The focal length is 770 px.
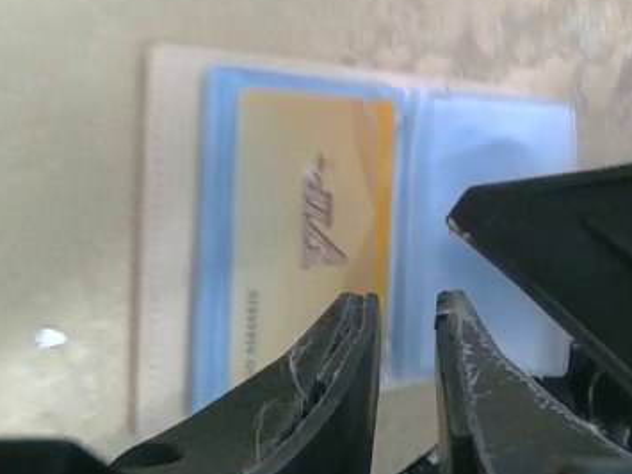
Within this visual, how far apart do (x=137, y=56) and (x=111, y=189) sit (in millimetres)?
35

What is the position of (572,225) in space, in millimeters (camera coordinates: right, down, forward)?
(63, -3, 181)

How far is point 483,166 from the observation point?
27.1 cm

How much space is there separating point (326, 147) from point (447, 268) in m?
0.07

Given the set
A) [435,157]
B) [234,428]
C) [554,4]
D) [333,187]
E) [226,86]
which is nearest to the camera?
[234,428]

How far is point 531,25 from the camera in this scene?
0.913 ft

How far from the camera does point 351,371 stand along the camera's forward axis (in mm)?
105

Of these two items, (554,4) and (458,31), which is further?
(554,4)

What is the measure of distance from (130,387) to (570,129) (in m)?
0.19

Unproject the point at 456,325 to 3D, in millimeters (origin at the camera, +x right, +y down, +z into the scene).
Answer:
(22, 14, 118)

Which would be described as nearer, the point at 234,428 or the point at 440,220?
the point at 234,428

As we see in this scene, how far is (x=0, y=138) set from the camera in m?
0.19

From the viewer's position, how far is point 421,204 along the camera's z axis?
25.6 centimetres

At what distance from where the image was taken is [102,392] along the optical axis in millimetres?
208

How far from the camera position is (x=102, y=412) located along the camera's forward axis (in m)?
0.21

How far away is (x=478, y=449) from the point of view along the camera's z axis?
2.88 inches

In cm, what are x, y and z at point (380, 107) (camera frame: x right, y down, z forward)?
(2.1, -4.2, 24.4)

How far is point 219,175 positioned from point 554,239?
92 millimetres

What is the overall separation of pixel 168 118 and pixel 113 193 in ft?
0.08

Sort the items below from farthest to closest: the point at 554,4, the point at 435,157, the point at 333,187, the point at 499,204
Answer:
the point at 554,4 → the point at 435,157 → the point at 333,187 → the point at 499,204

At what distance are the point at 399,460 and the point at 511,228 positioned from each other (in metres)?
0.11

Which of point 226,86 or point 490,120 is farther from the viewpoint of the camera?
point 490,120

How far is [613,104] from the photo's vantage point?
0.31 metres
